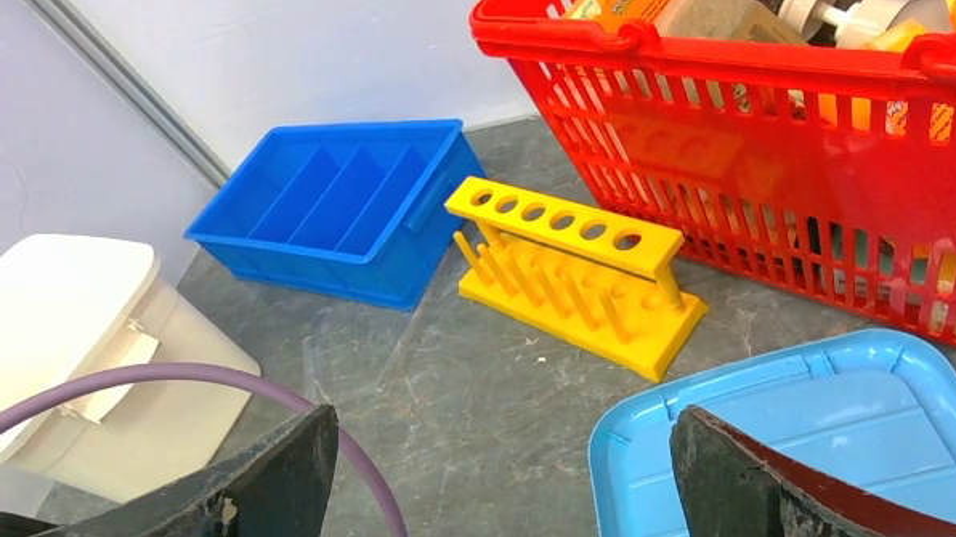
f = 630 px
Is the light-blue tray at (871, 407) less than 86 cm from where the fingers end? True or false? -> true
